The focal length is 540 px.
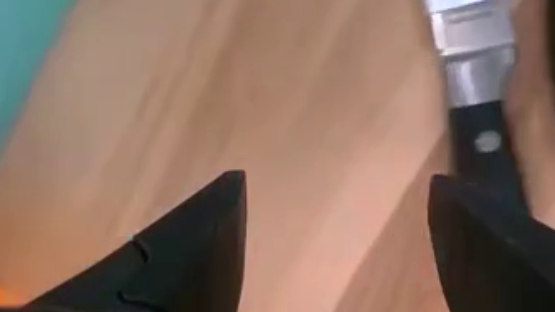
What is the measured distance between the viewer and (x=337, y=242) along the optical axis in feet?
0.594

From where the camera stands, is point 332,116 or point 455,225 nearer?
point 455,225

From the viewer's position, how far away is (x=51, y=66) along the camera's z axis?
171 mm

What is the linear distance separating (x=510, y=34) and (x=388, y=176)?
57 mm

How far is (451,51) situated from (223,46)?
0.223 feet

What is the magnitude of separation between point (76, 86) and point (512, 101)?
0.449 ft

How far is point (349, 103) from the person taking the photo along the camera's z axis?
16.9 centimetres

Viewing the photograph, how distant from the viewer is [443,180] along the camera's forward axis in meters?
0.101

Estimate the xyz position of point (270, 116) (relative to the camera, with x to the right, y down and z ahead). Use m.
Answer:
(-0.002, -0.013, 0.171)

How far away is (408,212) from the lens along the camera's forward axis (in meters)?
0.177

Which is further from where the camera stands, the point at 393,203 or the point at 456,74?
the point at 393,203

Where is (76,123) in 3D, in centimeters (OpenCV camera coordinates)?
(-6.5, -1.1, 17.5)

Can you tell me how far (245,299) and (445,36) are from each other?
0.107 m

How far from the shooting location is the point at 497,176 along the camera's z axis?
15.6cm

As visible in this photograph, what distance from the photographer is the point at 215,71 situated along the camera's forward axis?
0.553 ft

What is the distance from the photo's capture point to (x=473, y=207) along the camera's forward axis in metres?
0.087

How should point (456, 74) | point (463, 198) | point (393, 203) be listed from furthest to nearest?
1. point (393, 203)
2. point (456, 74)
3. point (463, 198)

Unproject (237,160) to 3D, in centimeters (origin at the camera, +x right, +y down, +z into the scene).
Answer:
(-1.3, 0.1, 17.6)

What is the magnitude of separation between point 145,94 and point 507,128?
11.0 cm

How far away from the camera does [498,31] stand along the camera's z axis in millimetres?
151

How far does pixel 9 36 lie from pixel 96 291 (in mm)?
129

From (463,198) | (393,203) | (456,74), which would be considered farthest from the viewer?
(393,203)

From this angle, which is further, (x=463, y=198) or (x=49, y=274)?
(x=49, y=274)
